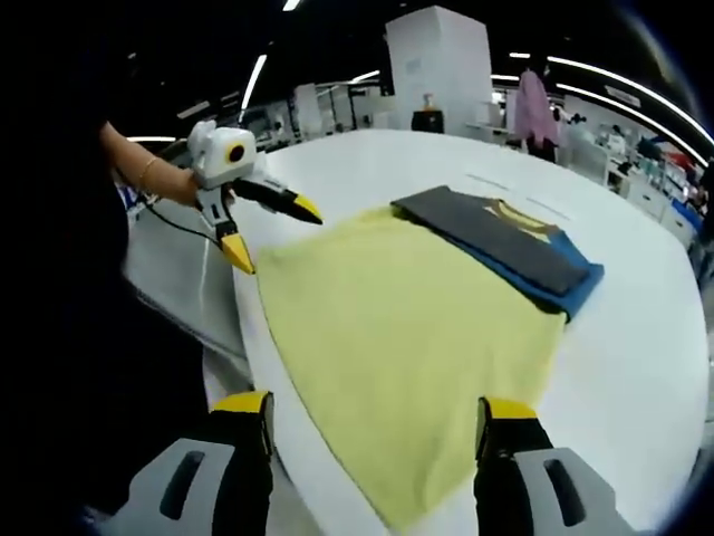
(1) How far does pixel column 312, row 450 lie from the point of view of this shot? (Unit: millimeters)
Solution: Approximately 148 millimeters.
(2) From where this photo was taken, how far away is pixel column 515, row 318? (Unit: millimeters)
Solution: The depth is 201 millimeters.
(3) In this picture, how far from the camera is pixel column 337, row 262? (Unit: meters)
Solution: It's 0.304 meters away.
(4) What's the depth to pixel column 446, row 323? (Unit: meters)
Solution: The depth is 0.214 meters.
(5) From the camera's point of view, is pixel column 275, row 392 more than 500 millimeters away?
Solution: Nope
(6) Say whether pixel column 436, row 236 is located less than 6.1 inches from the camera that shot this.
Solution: Nope
